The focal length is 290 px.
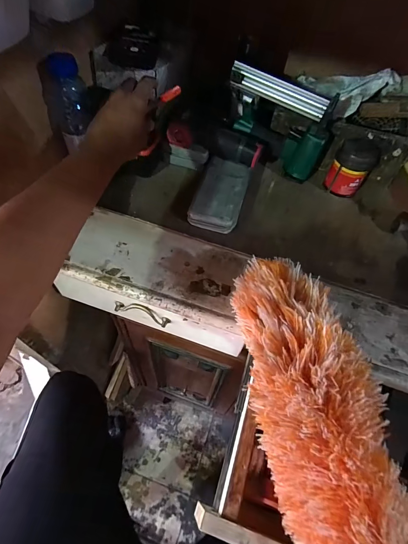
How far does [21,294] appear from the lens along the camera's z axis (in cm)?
28.7

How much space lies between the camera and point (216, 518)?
341mm

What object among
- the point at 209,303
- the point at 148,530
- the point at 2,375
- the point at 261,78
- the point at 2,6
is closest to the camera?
the point at 2,6

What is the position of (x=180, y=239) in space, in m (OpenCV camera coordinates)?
(-0.042, -0.059, 0.528)

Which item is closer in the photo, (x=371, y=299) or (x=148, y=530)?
(x=371, y=299)

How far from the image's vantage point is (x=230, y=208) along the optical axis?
525mm

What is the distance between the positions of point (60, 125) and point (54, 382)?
1.768ft

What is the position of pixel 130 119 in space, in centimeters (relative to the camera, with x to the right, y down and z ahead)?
(-9.6, -19.8, 37.8)

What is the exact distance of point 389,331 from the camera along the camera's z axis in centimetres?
45.3

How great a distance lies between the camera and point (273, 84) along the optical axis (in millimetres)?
529

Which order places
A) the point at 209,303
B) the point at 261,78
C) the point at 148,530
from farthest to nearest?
the point at 148,530 > the point at 261,78 > the point at 209,303

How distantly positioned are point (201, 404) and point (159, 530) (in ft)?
1.276

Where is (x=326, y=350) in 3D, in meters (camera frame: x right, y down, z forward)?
(0.134, 0.085, 0.318)

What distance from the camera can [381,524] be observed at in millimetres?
278

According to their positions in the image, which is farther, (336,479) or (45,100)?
(45,100)

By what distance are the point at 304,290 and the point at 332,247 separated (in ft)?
0.648

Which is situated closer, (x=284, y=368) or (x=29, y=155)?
(x=284, y=368)

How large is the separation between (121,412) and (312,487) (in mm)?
956

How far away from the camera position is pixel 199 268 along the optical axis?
0.500 m

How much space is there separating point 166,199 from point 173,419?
869mm

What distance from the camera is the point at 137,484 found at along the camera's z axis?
3.217 feet

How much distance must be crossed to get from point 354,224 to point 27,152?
0.591m

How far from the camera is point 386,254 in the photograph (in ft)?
1.727
